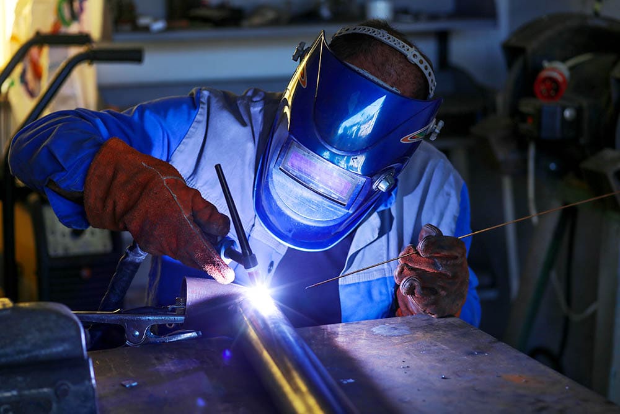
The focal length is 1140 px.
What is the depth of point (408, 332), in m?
1.534
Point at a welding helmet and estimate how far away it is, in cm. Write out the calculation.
Location: (336, 147)
Edges: (282, 242), (395, 39)
Apparent size = √((395 - 282)² + (242 - 39)²) = 232 px
Physical size ≈ 33.7 cm
Distance from the camera = focal length × physical size / apparent size = 1140 × 33.7 / 232 = 165.6 cm
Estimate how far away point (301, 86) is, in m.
1.668
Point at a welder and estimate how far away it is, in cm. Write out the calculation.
Location: (281, 184)
Edges: (9, 158), (467, 199)
Apparent size = √((467 - 9)² + (199 - 158)²) = 460 px
Physical size ≈ 68.3 cm
Distance from the camera = focal length × physical size / apparent size = 1140 × 68.3 / 460 = 169.3 cm
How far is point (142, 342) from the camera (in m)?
1.508
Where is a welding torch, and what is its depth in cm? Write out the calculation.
Location: (230, 243)
Edges: (216, 164), (252, 284)
Apparent size = √((252 - 216)² + (284 - 164)²) = 125 px
Physical size ≈ 17.1 cm
Distance from the camera = focal length × physical size / apparent size = 1140 × 17.1 / 125 = 156.0 cm
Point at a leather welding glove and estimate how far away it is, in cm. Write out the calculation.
Location: (154, 207)
Edges: (92, 162), (234, 273)
Apparent size = √((234 - 92)² + (273 - 162)²) = 180 px
Physical size ≈ 24.1 cm
Distance from the camera = focal length × physical size / apparent size = 1140 × 24.1 / 180 = 152.6 cm
